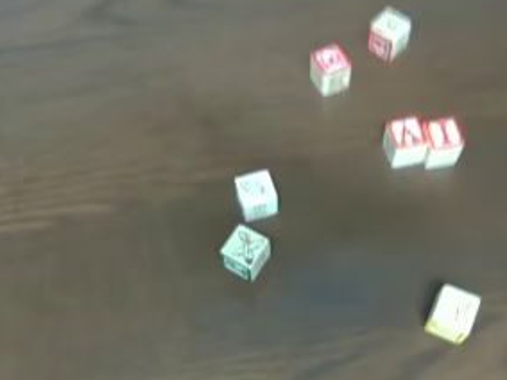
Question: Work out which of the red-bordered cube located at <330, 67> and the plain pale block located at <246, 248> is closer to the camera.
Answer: plain pale block

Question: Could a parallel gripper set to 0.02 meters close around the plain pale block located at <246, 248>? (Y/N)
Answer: N

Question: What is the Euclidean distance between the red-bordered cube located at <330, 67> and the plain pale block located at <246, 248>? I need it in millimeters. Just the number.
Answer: 203

